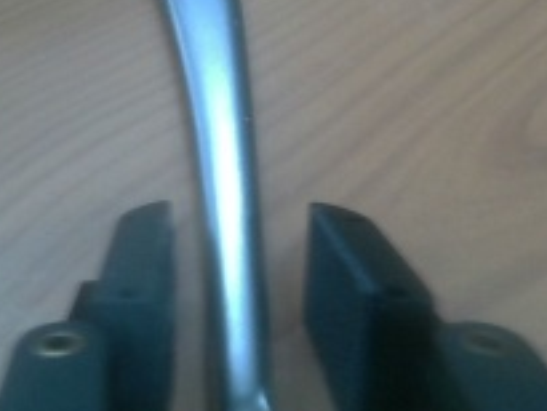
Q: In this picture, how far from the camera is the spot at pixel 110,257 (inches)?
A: 3 in
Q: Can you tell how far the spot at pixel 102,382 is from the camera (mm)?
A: 61 mm
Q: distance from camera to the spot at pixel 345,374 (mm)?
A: 82 mm
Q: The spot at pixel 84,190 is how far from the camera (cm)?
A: 11 cm
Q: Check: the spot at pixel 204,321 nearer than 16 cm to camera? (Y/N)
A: Y
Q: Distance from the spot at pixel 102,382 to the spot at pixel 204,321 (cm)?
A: 3 cm
